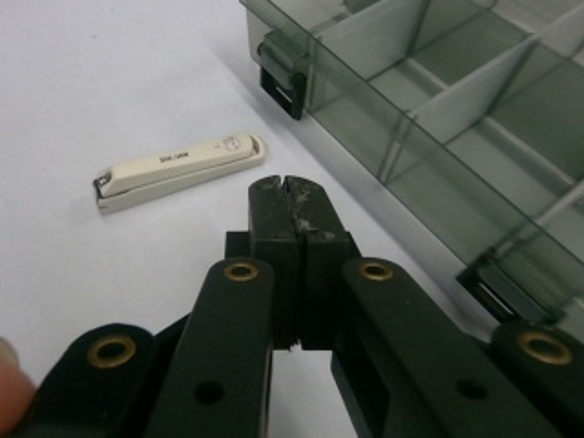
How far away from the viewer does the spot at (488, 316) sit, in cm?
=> I'd estimate 14 cm.
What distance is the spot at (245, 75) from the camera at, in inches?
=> 8 in.
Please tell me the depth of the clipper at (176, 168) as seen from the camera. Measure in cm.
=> 15 cm from the camera.
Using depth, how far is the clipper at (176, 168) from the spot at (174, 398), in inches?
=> My estimate is 5 in.
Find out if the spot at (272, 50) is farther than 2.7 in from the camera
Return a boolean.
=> true
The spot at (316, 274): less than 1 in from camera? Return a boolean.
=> false
